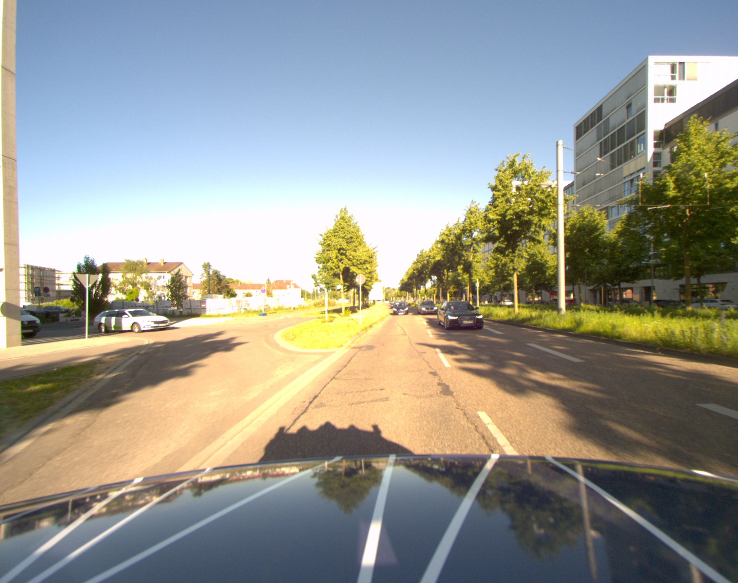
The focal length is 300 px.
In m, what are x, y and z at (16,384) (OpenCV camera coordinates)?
(-8.33, 2.22, 7.88)

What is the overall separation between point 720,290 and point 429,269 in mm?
38913

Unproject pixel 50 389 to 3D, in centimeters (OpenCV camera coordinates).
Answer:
(-653, 204, 678)

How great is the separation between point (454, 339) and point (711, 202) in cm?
1705

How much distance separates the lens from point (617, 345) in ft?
27.8

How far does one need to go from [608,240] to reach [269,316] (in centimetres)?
3409

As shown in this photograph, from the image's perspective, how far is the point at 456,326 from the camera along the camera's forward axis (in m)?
15.3

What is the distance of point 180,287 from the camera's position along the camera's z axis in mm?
48778

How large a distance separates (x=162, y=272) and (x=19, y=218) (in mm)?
76588

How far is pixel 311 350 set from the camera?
34.5 ft

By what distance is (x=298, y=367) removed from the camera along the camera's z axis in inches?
325

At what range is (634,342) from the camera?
8.14 meters

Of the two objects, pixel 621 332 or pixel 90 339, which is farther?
pixel 90 339

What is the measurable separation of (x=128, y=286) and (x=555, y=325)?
84.3 meters

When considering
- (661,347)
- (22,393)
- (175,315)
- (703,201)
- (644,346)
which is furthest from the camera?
(175,315)

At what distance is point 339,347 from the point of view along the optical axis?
35.3 feet

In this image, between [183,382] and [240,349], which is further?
[240,349]

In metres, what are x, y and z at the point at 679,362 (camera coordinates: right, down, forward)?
(7.31, 1.67, 6.50)

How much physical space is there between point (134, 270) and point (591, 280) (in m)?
89.8

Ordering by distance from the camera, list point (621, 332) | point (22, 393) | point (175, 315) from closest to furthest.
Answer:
point (22, 393) → point (621, 332) → point (175, 315)

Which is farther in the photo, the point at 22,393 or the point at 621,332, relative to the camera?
the point at 621,332

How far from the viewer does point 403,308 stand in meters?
34.3

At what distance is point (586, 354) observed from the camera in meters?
8.06
